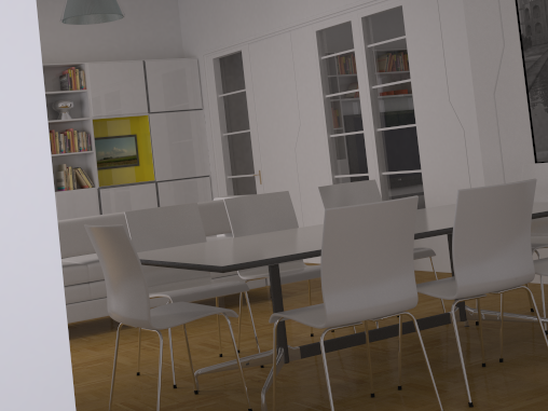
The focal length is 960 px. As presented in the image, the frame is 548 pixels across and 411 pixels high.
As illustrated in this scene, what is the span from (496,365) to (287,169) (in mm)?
5636

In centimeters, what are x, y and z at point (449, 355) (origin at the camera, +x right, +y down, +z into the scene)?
(93, 79, 525)

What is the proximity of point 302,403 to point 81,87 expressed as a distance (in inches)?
286

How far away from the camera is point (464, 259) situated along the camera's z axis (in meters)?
4.26

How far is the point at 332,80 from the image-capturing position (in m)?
9.54

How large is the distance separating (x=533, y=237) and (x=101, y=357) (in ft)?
9.24

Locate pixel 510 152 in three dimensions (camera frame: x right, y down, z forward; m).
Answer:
(1.81, -0.41, 7.38)

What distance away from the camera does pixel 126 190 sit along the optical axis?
1124cm

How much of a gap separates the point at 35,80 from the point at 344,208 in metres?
2.59

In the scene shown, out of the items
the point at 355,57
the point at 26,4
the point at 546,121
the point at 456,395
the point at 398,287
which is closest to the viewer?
the point at 26,4

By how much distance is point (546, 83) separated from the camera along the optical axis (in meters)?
6.98

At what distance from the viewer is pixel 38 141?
1.31 m

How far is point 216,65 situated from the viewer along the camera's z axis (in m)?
11.5

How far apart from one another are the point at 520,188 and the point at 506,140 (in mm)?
3189

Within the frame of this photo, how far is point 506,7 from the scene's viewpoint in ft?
23.7

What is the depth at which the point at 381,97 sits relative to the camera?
893cm

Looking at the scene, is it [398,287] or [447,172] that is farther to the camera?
[447,172]

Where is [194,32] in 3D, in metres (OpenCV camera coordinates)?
(-0.99, -2.15, 11.77)

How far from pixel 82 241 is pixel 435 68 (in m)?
3.36

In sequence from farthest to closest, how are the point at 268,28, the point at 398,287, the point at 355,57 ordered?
the point at 268,28 > the point at 355,57 > the point at 398,287

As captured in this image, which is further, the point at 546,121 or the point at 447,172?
the point at 447,172

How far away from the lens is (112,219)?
7.08m
